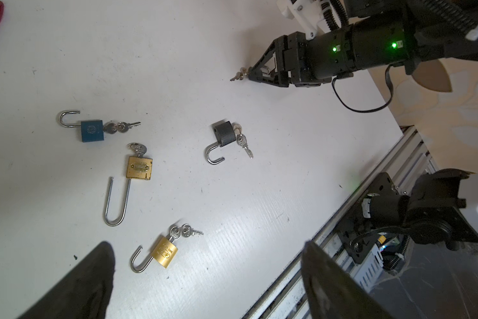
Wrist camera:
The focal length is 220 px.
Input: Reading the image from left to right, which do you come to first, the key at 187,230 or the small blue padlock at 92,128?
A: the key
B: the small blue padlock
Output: B
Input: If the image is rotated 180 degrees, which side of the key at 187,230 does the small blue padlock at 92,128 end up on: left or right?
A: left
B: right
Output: B
